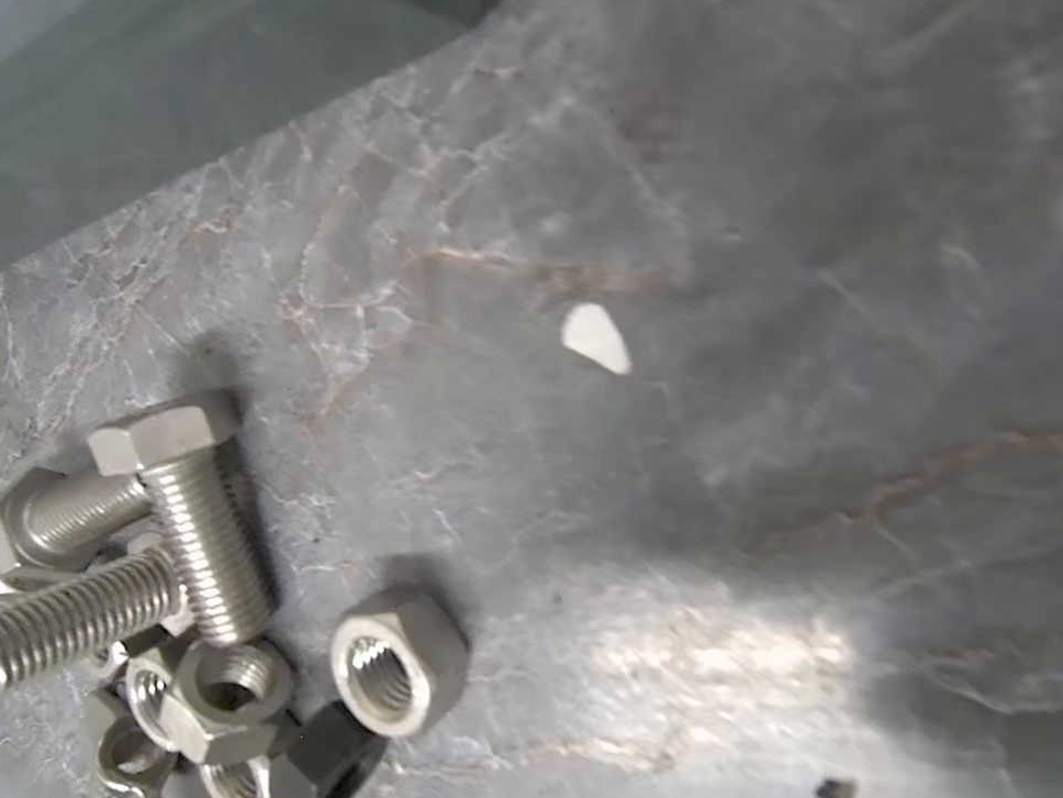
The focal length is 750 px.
the silver nut at pixel (396, 657) grasp width ... 27 millimetres
